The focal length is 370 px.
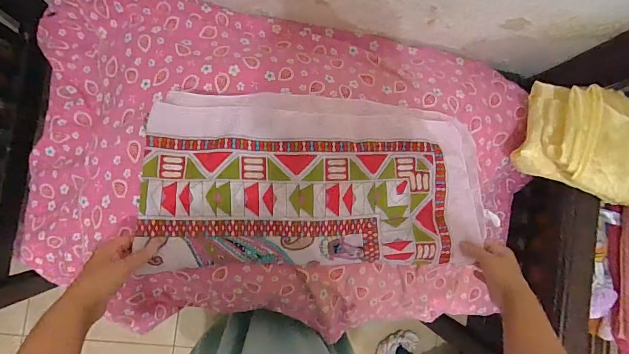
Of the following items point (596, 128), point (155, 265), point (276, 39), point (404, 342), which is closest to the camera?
point (155, 265)

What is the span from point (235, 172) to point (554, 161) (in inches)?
19.17

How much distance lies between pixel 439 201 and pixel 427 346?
785 mm

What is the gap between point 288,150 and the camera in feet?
1.704

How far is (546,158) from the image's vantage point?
59.4 cm

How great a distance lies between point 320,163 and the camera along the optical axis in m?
0.518

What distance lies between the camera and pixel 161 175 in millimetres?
515

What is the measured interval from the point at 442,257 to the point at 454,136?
0.622 feet

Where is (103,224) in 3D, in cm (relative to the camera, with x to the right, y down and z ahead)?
(-31.6, 7.2, 56.4)

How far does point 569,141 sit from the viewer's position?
1.822 ft

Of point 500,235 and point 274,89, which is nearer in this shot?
point 274,89

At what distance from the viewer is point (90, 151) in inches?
23.63

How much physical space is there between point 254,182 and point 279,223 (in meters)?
0.067

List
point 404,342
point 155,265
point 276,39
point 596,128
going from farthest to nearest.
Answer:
point 404,342, point 276,39, point 596,128, point 155,265

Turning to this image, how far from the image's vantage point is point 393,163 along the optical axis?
1.827ft

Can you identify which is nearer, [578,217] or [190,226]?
[190,226]

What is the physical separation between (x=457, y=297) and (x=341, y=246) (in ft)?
1.104

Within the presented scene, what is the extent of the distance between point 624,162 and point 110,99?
82.8 centimetres

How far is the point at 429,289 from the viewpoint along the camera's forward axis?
0.688m

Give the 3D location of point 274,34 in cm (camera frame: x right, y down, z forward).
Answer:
(-7.2, -25.9, 68.7)

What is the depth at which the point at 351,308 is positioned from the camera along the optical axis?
63.6cm

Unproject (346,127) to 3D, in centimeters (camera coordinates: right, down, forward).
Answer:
(4.6, -7.2, 53.6)

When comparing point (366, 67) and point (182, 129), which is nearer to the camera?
point (182, 129)
